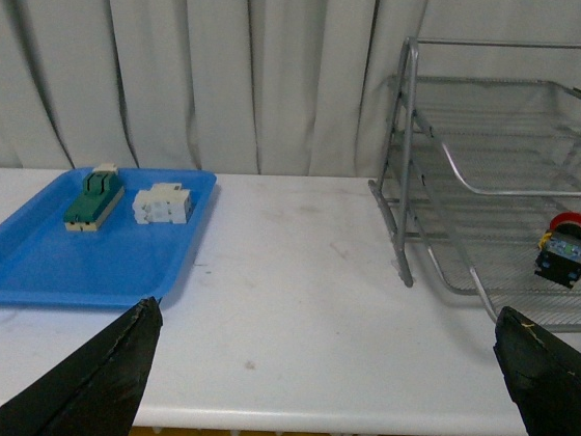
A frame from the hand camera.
> Locate the white terminal block and estimate the distance from the camera (m).
(x=162, y=205), 0.603 meters
> Tell me how far it is between the spot at (x=163, y=192) and the spot at (x=110, y=92). Answer in a sentence.
The 3D distance between the spot at (x=163, y=192) and the spot at (x=110, y=92) comes to 0.189 meters.
> If you stretched a string from the spot at (x=553, y=115) straight to the spot at (x=26, y=169), how long would it be? Answer in a sentence.
The estimated distance from the spot at (x=26, y=169) to the spot at (x=553, y=115) is 0.916 meters.
> Where in the image can you see the rack?
(x=408, y=168)
